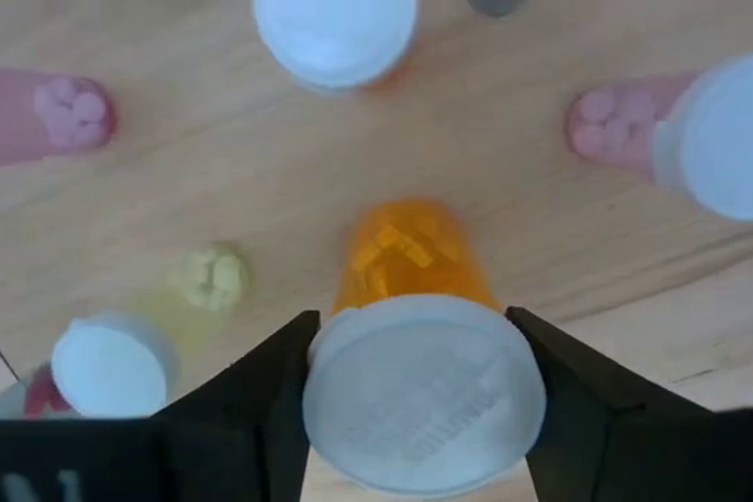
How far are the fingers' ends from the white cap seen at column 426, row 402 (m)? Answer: 0.030 m
